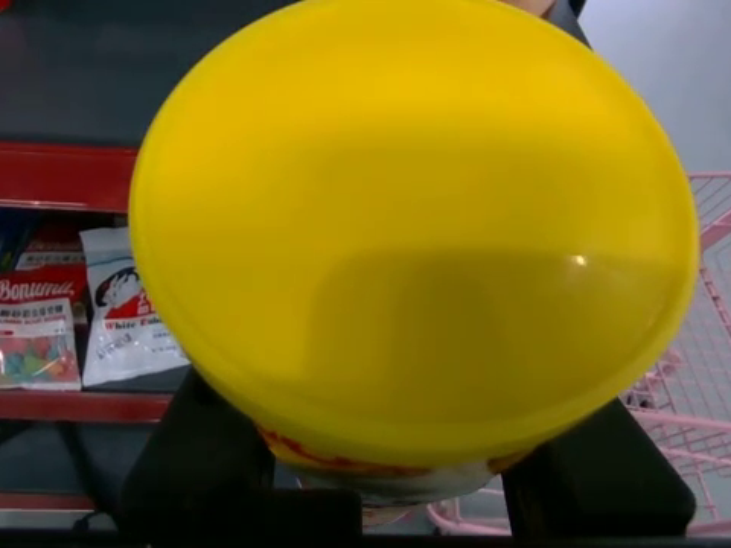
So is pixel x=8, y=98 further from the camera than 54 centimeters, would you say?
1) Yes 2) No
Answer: 2
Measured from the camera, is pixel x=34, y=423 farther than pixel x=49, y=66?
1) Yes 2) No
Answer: 1
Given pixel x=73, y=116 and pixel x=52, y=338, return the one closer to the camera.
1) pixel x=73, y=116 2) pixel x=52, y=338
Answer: 1
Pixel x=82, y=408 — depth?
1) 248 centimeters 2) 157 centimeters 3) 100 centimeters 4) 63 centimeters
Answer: 4
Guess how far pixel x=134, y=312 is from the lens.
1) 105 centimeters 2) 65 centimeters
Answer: 2
